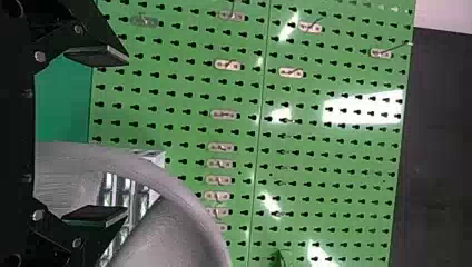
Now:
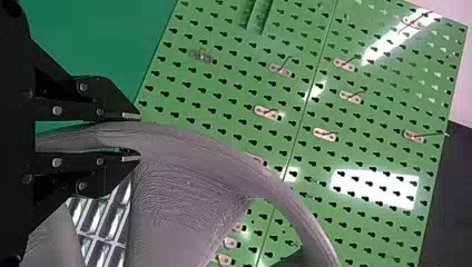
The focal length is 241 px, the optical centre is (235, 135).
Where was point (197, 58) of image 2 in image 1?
[141, 24]
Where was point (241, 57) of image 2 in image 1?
[187, 11]
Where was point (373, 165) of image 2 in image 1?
[344, 91]
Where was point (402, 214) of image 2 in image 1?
[378, 131]
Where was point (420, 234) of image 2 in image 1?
[397, 145]
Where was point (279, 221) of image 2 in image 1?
[265, 166]
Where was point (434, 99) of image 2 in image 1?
[397, 8]
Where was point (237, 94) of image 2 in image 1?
[193, 52]
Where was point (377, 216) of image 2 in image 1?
[356, 139]
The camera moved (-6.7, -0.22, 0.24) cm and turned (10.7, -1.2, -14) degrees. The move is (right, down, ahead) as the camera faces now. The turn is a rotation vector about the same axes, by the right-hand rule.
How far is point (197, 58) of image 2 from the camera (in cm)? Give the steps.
Same point in image 1: (141, 24)
Lens distortion: small
Corrected for the turn = (141, 24) rotated by (-10.7, 1.2, 14) degrees = (175, 58)
Parallax in x = 175 - 197 = -22 px
Pixels from centre = 175 - 235 = -60 px
Depth = (focal length * move right - pixels from centre * move ahead) / parallax = (241 * (-6.7) - (-60) * 0.24) / (-22) = (-1614.7 - (-14.4)) / (-22) = -1600.3 / (-22) = 72.7 cm
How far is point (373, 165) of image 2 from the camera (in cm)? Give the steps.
Same point in image 1: (344, 91)
Lens distortion: small
Corrected for the turn = (344, 91) rotated by (-10.7, 1.2, 14) degrees = (351, 164)
Parallax in x = 351 - 373 = -22 px
Pixels from centre = 351 - 235 = 116 px
Depth = (focal length * move right - pixels from centre * move ahead) / parallax = (241 * (-6.7) - 116 * 0.24) / (-22) = (-1614.7 - 27.84) / (-22) = -1642.54 / (-22) = 74.7 cm
